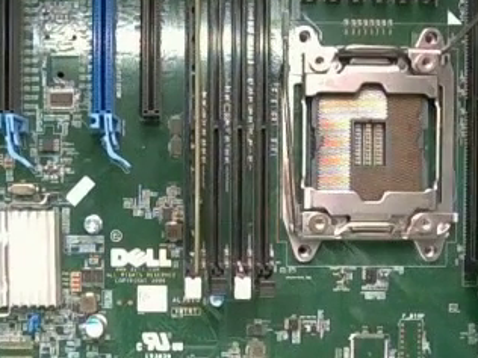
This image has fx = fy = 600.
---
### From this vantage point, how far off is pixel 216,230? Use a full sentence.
Looking through the camera, pixel 216,230 is about 260 millimeters away.

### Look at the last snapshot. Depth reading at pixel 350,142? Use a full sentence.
From the lens, pixel 350,142 is about 270 millimeters away.

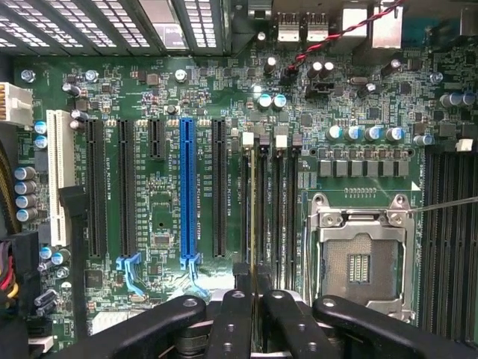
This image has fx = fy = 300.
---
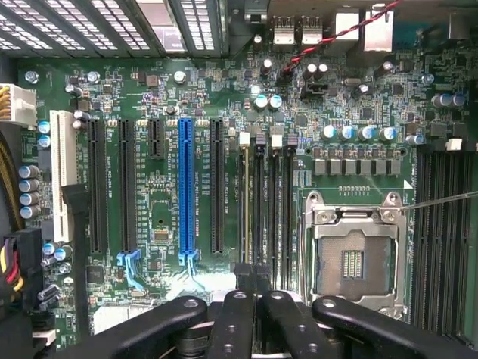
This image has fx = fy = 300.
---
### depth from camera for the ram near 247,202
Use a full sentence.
The ram near 247,202 lies at roughly 207 millimeters from the camera.

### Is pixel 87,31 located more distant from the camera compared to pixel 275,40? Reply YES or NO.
NO

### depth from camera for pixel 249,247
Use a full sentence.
Looking through the camera, pixel 249,247 is about 208 millimeters away.

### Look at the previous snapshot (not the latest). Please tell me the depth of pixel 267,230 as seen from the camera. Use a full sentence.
The distance between the camera and pixel 267,230 comes out to 200 millimeters.

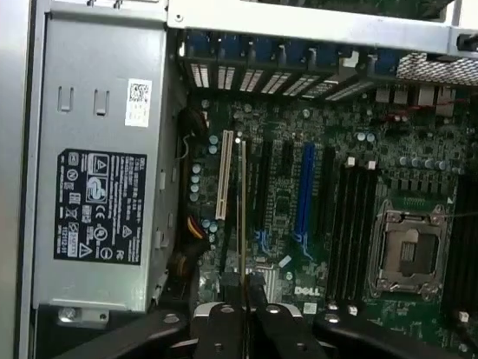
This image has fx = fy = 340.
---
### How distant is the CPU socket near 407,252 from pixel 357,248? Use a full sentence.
Measured point to point, pixel 357,248 and the CPU socket near 407,252 are 54 millimeters apart.

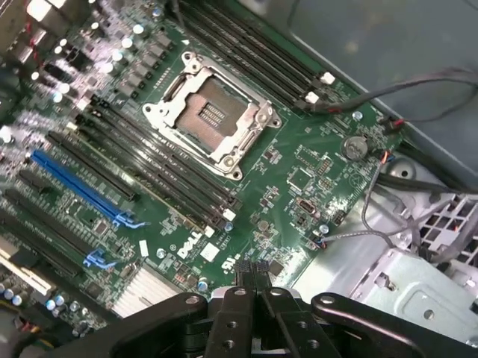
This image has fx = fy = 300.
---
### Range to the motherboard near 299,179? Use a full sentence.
The distance between the camera and the motherboard near 299,179 comes out to 253 millimeters.

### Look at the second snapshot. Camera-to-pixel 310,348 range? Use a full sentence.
Pixel 310,348 is at a depth of 74 millimeters.

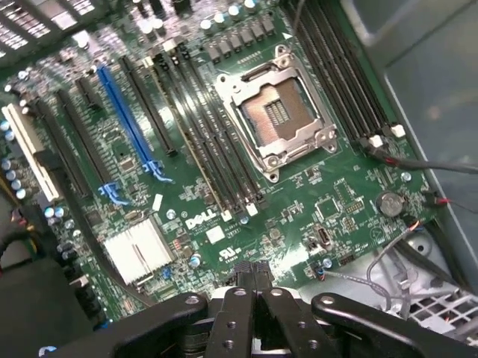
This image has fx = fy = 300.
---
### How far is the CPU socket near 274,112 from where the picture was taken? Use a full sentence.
Measured from the camera, the CPU socket near 274,112 is 252 millimeters away.

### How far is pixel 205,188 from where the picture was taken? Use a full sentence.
Pixel 205,188 appears at a camera distance of 254 millimeters.

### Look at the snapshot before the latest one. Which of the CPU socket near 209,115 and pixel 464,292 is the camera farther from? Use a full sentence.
Checking the CPU socket near 209,115 against pixel 464,292, the farther from the camera turns out to be the CPU socket near 209,115.

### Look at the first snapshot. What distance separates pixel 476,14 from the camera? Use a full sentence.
Looking through the camera, pixel 476,14 is about 277 millimeters away.

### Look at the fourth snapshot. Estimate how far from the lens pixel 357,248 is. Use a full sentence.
In camera coordinates, pixel 357,248 has a depth of 354 millimeters.

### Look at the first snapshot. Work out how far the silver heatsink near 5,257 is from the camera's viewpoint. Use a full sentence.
The silver heatsink near 5,257 is at a depth of 245 millimeters.

